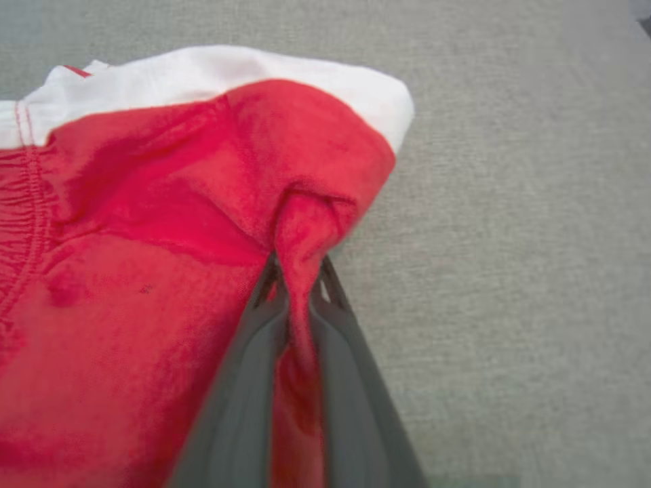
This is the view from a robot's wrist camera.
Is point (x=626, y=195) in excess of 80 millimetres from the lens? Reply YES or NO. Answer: YES
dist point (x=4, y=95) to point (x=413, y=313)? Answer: approx. 218 millimetres
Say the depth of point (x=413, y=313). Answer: approx. 128 millimetres
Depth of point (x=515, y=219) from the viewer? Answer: approx. 144 millimetres
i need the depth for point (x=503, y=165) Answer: approx. 153 millimetres
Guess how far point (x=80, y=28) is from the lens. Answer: approx. 167 millimetres
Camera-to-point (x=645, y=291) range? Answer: approx. 140 millimetres
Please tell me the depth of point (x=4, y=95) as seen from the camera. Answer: approx. 147 millimetres
